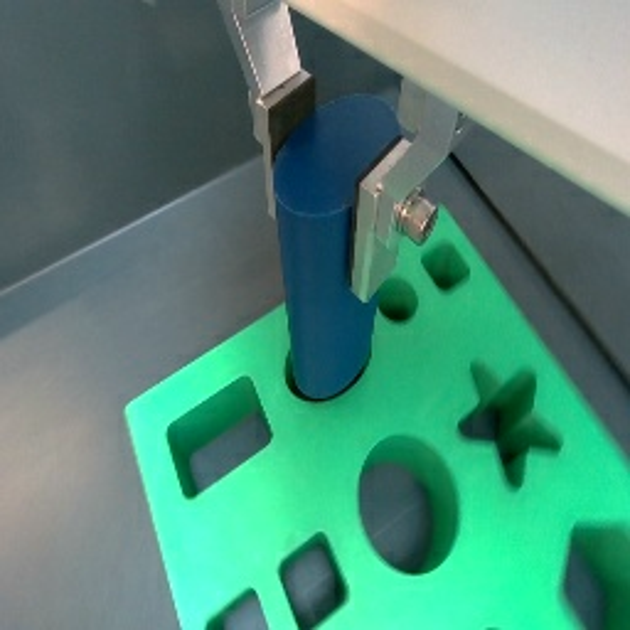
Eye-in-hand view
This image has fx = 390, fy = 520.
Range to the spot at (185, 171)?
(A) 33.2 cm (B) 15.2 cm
(A)
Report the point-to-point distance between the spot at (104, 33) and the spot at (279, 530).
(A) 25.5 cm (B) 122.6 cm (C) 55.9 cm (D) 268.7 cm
(A)
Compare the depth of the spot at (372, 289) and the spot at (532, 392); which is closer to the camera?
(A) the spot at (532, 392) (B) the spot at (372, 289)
(B)
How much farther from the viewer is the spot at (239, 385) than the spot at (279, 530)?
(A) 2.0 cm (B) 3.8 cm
(B)
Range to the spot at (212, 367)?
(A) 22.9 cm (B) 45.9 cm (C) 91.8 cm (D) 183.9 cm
(A)
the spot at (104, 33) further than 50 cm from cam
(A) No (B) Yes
(A)
